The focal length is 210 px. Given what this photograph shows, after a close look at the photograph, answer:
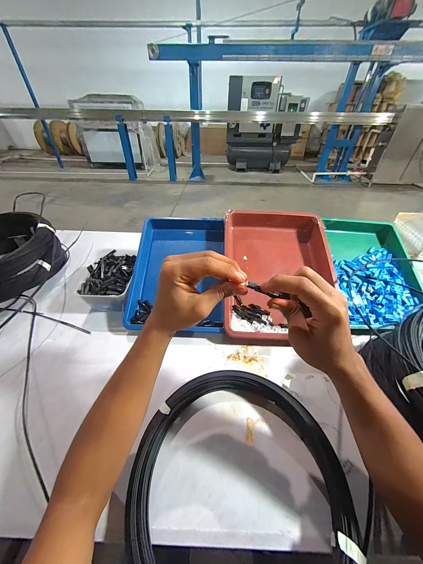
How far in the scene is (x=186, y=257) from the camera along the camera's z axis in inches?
8.96

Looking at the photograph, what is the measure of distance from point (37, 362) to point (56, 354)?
32 millimetres

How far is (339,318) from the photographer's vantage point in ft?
0.64

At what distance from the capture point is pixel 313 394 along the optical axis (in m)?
0.38

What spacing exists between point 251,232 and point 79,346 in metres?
0.51

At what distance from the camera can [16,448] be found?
30.9 centimetres

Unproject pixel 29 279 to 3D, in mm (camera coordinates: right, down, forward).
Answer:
(-480, -6, 542)

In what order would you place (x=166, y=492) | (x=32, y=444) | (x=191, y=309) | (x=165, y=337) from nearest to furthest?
(x=191, y=309) → (x=165, y=337) → (x=166, y=492) → (x=32, y=444)

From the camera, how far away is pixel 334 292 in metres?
0.22

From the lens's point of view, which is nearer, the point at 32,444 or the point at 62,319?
the point at 32,444

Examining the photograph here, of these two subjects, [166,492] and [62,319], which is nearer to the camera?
[166,492]

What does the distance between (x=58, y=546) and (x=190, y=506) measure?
149 millimetres

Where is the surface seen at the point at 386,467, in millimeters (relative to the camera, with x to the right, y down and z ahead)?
(189, 200, 221)

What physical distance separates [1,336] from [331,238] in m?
0.89

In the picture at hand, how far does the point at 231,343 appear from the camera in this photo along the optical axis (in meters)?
0.47

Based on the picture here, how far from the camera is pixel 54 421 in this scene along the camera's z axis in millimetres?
343

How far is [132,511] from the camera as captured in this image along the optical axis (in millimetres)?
250

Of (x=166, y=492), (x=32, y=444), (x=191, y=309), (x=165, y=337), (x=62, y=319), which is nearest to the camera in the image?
(x=191, y=309)

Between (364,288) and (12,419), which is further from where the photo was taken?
(364,288)

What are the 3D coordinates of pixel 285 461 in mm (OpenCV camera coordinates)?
(112, 272, 311)

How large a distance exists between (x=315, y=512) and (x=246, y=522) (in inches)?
3.67

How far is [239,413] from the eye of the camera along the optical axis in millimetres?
360

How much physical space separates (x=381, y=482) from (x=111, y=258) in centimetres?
64.3
